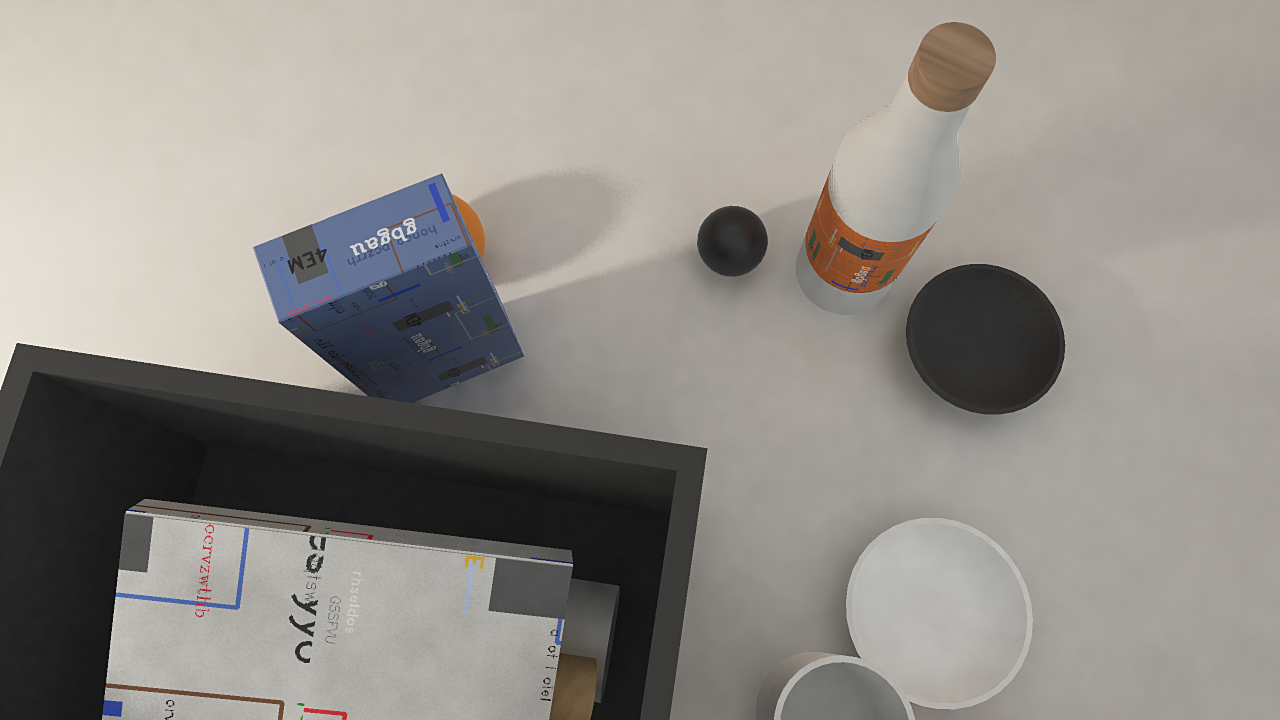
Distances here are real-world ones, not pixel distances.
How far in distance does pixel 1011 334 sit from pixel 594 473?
0.959ft

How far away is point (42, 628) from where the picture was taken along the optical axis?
438 mm

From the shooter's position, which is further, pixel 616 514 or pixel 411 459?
pixel 616 514

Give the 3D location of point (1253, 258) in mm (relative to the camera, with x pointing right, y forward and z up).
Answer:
(383, 594, 63)

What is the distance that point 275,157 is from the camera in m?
0.62

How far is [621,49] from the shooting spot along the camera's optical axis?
2.100 ft

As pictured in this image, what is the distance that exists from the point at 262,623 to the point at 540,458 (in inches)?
5.30

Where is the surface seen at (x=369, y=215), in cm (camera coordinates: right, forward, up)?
(-11.9, 41.7, 6.3)

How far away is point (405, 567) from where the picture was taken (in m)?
0.41

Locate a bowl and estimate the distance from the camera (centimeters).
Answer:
(940, 612), 53.4 centimeters

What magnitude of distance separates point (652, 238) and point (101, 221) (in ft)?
1.16

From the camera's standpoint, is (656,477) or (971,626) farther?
(971,626)

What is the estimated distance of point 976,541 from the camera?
530 millimetres

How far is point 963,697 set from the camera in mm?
507

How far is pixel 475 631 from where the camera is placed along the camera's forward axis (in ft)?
1.35

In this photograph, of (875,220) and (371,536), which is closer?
(371,536)

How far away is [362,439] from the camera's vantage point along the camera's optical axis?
1.467 ft

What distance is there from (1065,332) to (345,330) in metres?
0.42

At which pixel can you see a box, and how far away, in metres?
(392, 294), 0.425 metres
